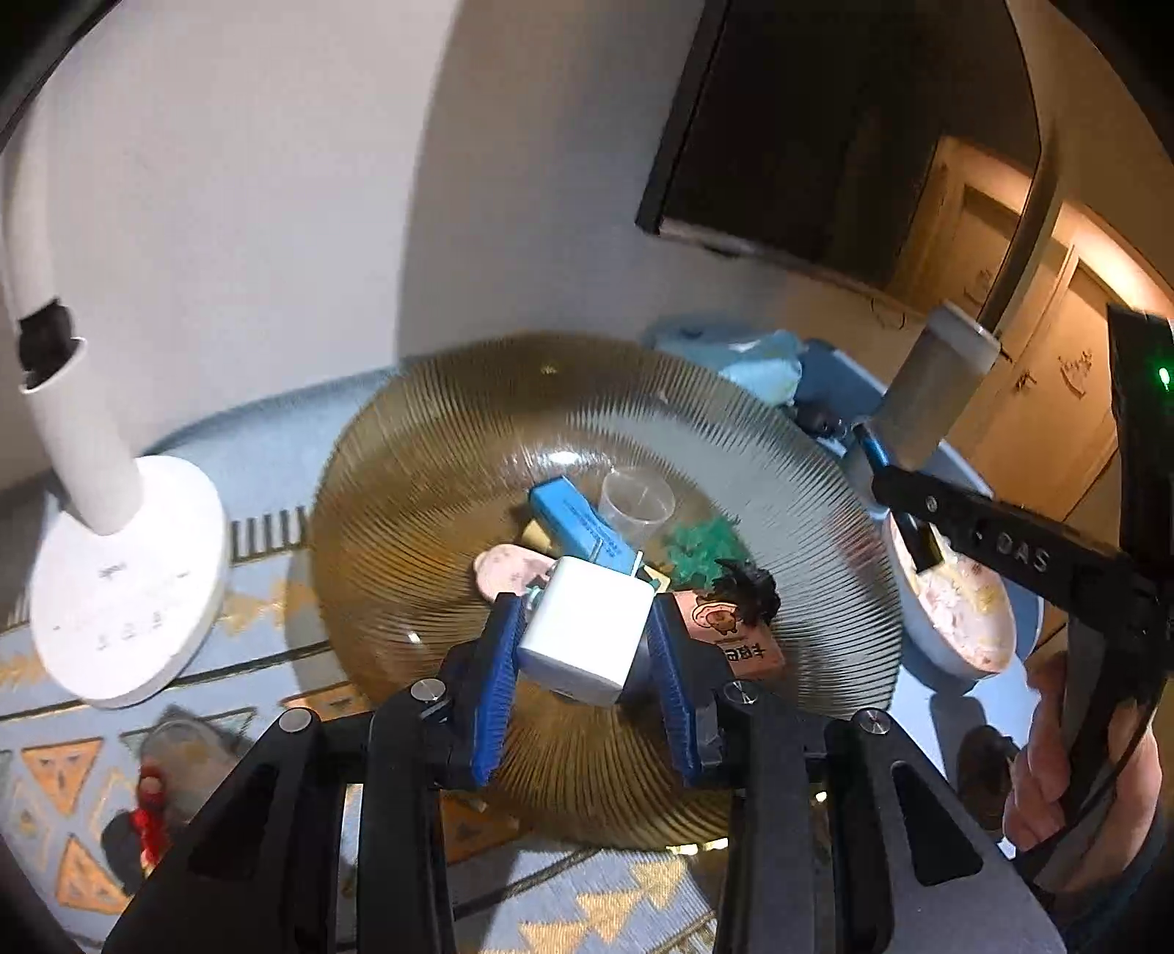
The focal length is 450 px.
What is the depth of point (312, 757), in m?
0.057
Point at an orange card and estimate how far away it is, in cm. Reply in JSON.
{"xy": [734, 639], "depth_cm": 19.1}
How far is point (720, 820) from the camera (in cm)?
10.2
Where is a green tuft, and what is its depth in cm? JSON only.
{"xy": [698, 547], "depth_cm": 23.7}
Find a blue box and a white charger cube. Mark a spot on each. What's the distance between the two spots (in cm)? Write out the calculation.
Blue box: pixel (580, 525), depth ≈ 22.5 cm
White charger cube: pixel (584, 635), depth ≈ 10.4 cm
Gap across the image ≈ 1.7 cm
Depth gap = 22.5 - 10.4 = 12.1 cm
Distance = √(gap across the image² + depth gap²) = √(1.7² + 12.1²) = 12.2 cm
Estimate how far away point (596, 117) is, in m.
0.214
